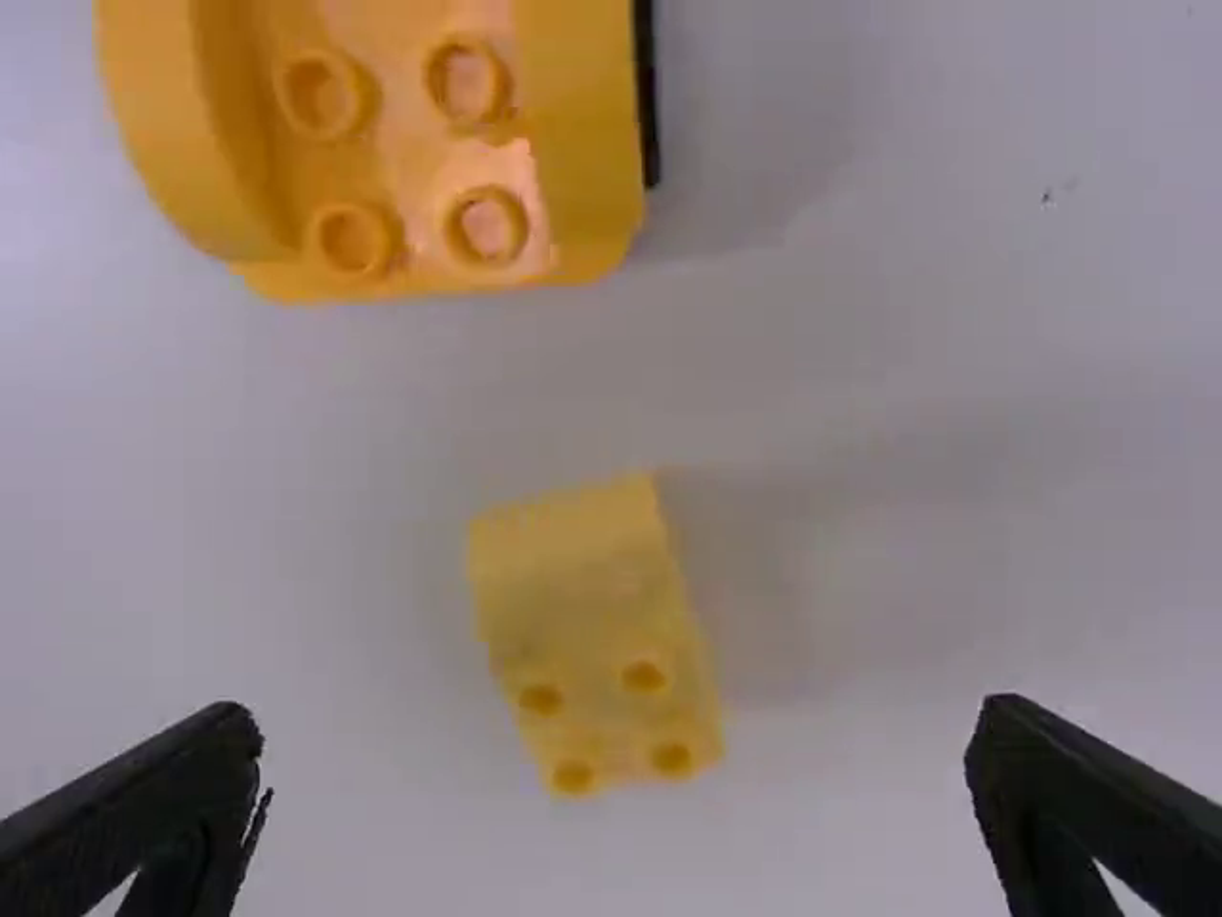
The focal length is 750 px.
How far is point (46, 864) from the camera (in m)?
0.062
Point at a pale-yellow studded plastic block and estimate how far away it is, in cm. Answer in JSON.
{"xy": [587, 625], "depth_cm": 11.3}
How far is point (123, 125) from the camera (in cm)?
7.6
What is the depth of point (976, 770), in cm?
9.5
